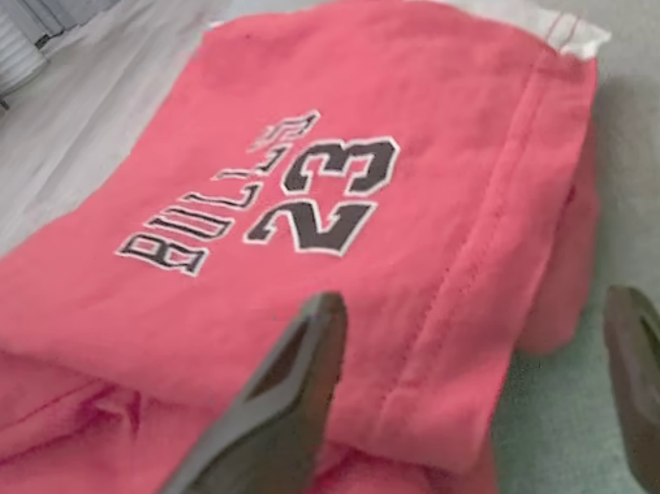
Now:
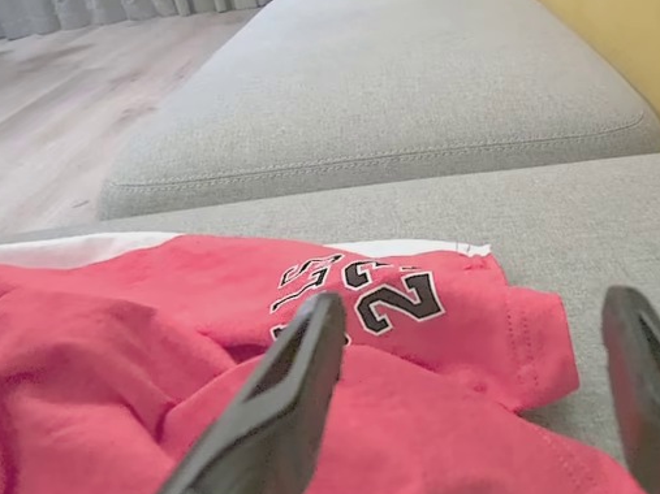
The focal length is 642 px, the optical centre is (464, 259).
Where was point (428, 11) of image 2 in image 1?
out of view
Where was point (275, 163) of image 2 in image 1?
hidden
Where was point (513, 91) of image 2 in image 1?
out of view
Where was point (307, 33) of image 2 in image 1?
out of view
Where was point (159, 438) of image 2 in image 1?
hidden
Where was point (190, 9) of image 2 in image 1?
out of view
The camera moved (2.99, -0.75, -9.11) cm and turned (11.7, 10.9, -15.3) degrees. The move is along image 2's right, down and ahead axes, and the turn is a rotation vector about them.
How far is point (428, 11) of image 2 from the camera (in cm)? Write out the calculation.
Match in image 1: out of view, so can't triangulate
Estimated depth: about 92.7 cm
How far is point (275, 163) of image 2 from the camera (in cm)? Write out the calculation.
Match in image 1: hidden, so can't triangulate
Estimated depth: about 56.7 cm
